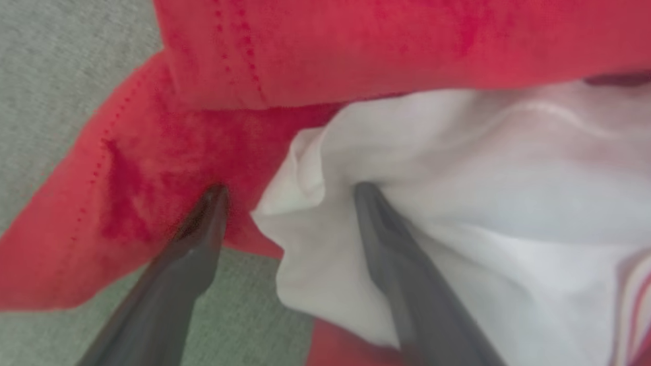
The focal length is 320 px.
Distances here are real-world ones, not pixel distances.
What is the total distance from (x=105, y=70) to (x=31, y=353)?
86 millimetres

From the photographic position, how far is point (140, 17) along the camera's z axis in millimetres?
75

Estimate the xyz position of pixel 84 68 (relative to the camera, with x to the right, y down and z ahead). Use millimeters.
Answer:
(-61, -29, 76)

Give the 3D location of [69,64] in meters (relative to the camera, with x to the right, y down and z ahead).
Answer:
(-0.065, -0.030, 0.075)

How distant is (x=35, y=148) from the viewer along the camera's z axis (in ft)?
0.257

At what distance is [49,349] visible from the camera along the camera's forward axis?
8.8cm

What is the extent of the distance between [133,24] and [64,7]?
18 mm

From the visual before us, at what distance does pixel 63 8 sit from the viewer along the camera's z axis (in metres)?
0.073

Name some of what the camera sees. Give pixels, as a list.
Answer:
- garment (477, 219)

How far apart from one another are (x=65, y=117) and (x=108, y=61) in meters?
0.019

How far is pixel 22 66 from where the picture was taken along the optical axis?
7.5 centimetres

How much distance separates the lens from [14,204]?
0.081 meters

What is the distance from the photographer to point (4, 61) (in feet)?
0.244

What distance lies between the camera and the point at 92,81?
7.7 centimetres
